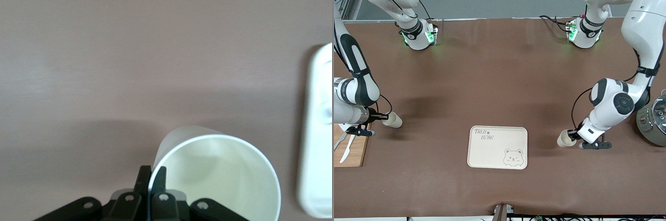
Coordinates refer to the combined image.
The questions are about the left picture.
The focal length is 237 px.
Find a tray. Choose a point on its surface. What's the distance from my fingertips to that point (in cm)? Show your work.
Where the fingertips would meet: pixel (152, 188), depth ≈ 16.4 cm
Tray: pixel (329, 133), depth ≈ 30.0 cm
Forward = object depth - fingertip depth = 30.0 - 16.4 = 13.6 cm
Right of the fingertips ≈ 21.8 cm
Down from the fingertips ≈ -1.8 cm
Total distance = √(forward² + right² + down²) = √(13.6² + 21.8² + (-1.8)²) = 25.8 cm
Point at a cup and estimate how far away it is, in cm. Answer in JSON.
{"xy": [219, 179], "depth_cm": 20.5}
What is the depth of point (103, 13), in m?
0.259
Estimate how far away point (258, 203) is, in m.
0.164
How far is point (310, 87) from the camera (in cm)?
29.4
